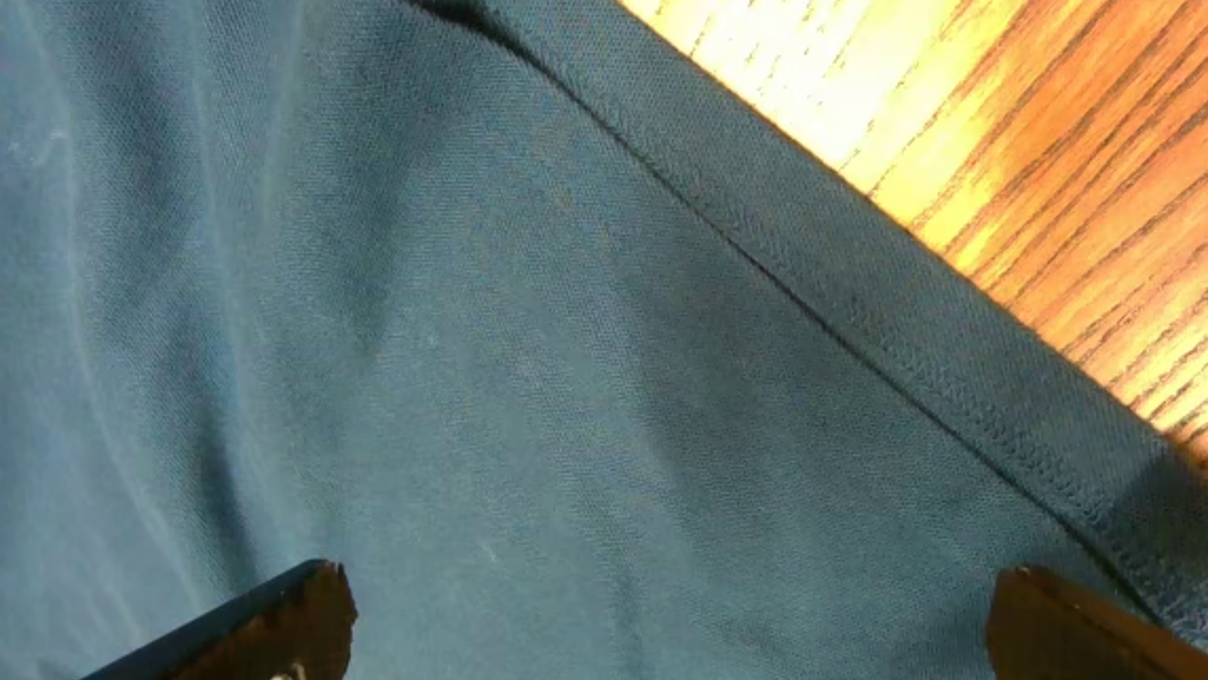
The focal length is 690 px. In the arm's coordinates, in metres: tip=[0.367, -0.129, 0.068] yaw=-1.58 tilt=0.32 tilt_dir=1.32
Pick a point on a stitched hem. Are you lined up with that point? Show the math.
Stitched hem: pixel (930, 383)
Spot straight below the gripper: (768, 393)
Gap right in the image ≈ 0.035 m
Gap up in the image ≈ 0.008 m
Image right, in the arm's axes = (cos(yaw), sin(yaw)) = (cos(-1.58), sin(-1.58)) = (-0.009, -1.000)
Image up, in the arm's axes = (-sin(yaw), cos(yaw)) = (1.000, -0.009)
Move = gap right · image right + gap up · image up = 0.035 · (-0.009, -1.000) + 0.008 · (1.000, -0.009) = (0.008, -0.035) m
Target = tip + move = (0.367, -0.129) + (0.008, -0.035) = (0.375, -0.164) m
Distance to move = √(0.008² + (-0.035)²) = 0.036 m
Lined up (within 0.02 m)? 0.036 ≥ 0.02, so no
